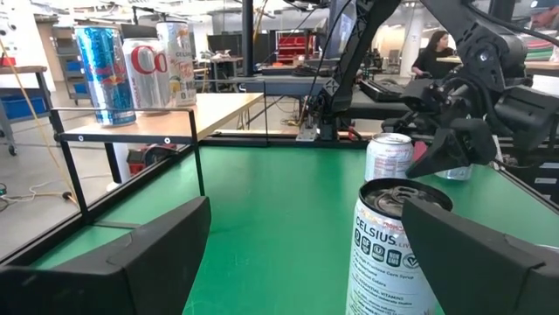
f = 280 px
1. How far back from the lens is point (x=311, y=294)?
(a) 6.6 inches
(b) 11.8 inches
(b) 11.8 inches
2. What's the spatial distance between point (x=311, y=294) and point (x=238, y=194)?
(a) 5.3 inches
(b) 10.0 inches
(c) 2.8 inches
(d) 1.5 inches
(b) 10.0 inches
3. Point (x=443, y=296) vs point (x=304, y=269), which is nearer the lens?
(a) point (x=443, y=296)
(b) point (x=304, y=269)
(a) point (x=443, y=296)
